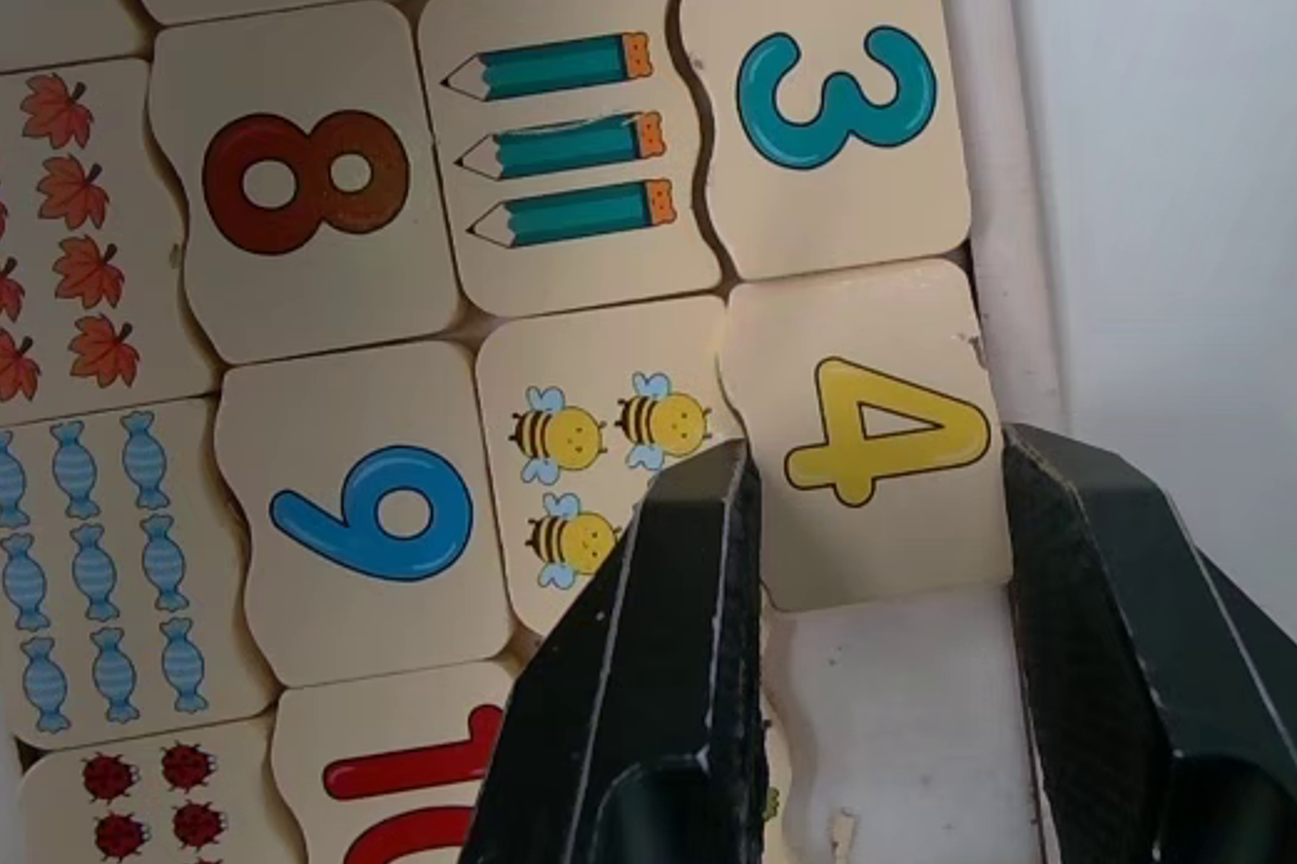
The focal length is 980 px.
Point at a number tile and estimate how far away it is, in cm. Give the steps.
Position in the image: (347, 451)
Edges: (337, 356), (386, 671)
Apparent span = √((386 − 337)² + (671 − 356)²) = 319 px
Actual span ≈ 3.5 cm
Distance = focal length × actual span ÷ apparent span = 980 × 3.5 ÷ 319 = 10.8 cm
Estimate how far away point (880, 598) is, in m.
0.10
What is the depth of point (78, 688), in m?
0.11
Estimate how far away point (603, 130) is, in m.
0.10
